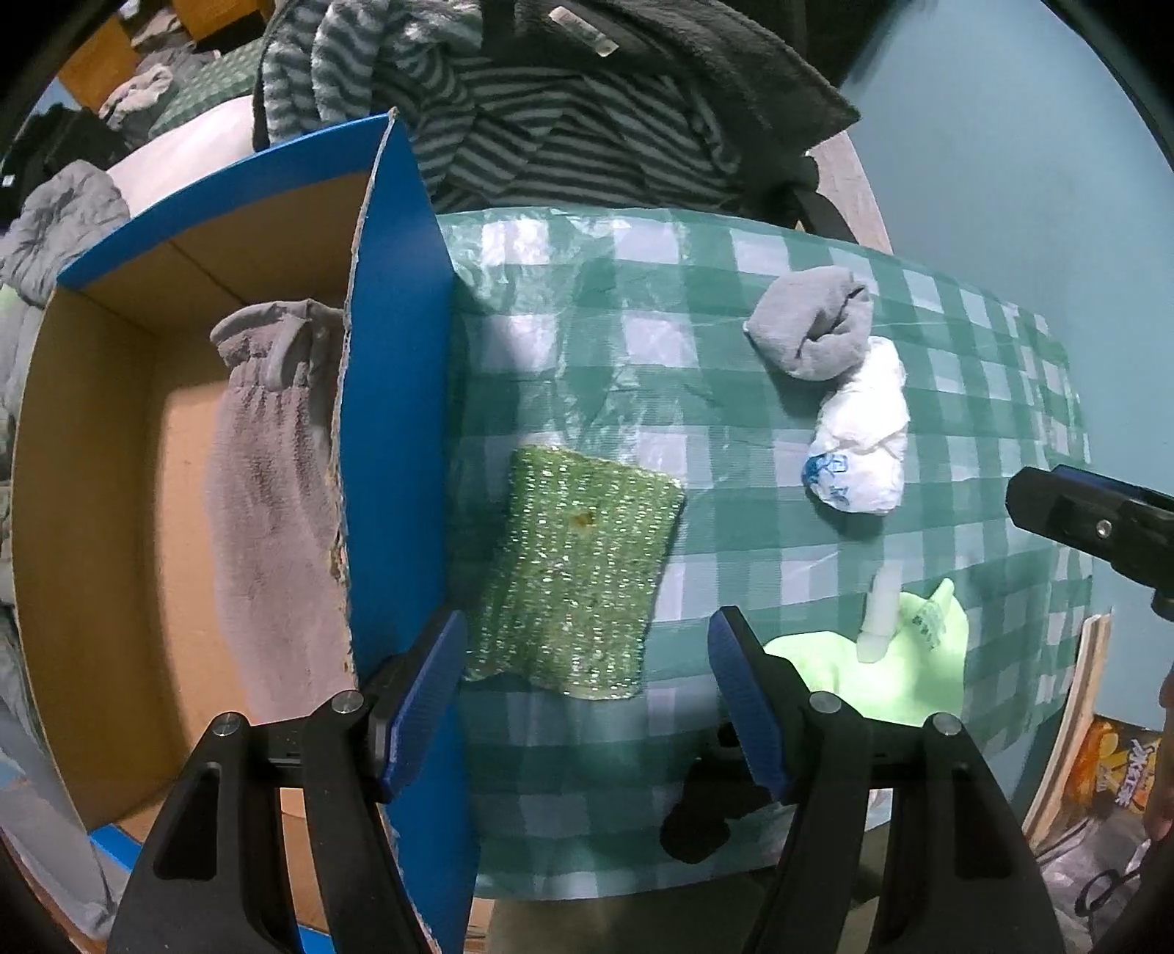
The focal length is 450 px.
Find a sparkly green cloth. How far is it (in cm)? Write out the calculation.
Pixel: (564, 614)
Endpoints: (548, 689), (600, 459)
Size in the image = √((600 − 548)² + (689 − 459)²) = 236 px
Actual size ≈ 10.5 cm
Depth = focal length × actual size / size in the image = 450 × 10.5 / 236 = 20.0 cm
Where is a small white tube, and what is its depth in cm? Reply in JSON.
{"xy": [882, 601], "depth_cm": 19.2}
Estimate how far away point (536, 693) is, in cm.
19.2
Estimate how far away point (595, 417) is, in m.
0.20
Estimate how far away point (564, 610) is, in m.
0.18
